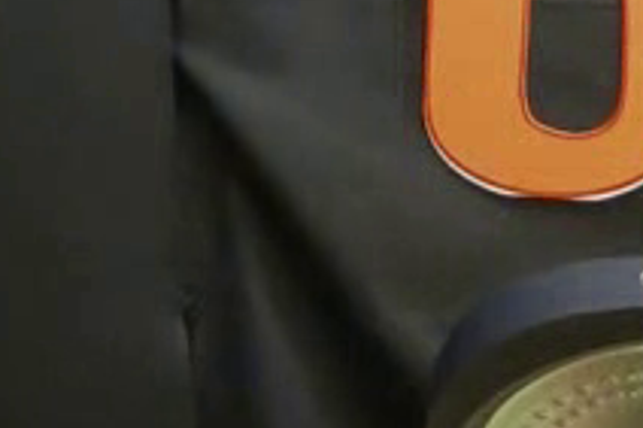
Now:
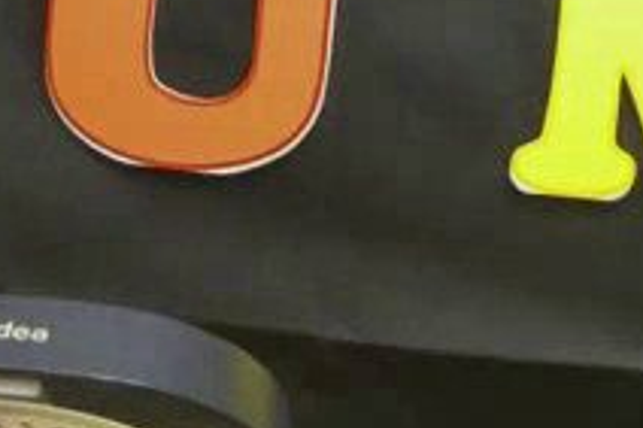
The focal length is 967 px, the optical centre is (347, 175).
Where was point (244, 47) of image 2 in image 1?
[611, 84]
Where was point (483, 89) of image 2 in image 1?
out of view
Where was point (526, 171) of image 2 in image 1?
out of view
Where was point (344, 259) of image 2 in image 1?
out of view
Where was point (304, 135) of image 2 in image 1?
out of view
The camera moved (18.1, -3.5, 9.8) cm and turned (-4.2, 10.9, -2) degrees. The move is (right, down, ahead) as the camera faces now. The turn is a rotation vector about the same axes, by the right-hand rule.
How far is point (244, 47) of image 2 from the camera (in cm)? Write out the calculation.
Same point in image 1: (611, 84)
Lens distortion: too large to triangulate
Depth ≈ 85.5 cm
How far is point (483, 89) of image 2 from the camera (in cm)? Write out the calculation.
Same point in image 1: out of view, so can't triangulate
Depth ≈ 84.2 cm
